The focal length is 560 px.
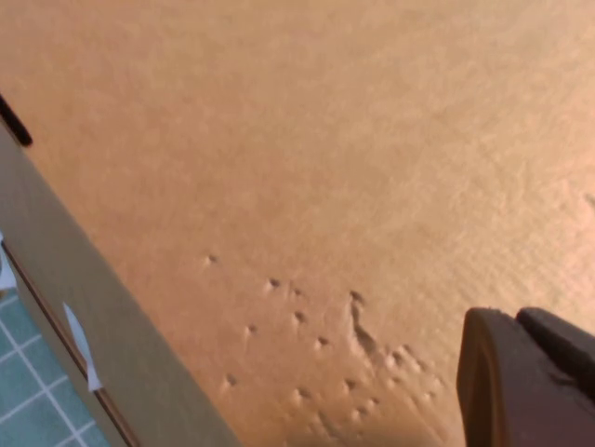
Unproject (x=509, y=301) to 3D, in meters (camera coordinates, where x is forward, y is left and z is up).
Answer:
(0.151, -0.058, -0.019)

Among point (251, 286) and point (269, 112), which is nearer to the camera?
point (251, 286)

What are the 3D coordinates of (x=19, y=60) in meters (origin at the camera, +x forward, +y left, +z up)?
(0.175, 0.084, 0.052)

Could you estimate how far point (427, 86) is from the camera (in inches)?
7.84

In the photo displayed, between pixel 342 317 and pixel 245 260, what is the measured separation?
29mm

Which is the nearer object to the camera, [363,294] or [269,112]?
[363,294]

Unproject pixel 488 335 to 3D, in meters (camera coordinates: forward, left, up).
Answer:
(0.101, -0.035, -0.019)

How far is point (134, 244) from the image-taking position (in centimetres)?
14.3

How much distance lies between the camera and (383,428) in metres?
0.125

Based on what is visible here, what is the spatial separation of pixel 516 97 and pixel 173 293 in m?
0.143

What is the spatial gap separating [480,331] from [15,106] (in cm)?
14.0

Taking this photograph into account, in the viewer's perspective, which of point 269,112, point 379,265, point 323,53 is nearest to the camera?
point 379,265

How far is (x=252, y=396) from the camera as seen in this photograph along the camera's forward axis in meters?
0.125

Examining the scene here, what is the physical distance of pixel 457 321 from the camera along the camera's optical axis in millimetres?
145

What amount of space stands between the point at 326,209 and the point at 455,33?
4.27 inches

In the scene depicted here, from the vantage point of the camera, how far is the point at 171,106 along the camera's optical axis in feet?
0.568

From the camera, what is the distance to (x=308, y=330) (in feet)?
0.447

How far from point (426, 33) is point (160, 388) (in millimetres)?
160

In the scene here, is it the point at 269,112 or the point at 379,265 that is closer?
the point at 379,265

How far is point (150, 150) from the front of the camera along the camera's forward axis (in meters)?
0.162

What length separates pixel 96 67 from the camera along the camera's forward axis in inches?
7.02

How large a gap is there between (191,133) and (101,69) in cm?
3.8

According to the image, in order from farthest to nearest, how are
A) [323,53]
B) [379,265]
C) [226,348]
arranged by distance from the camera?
[323,53] → [379,265] → [226,348]
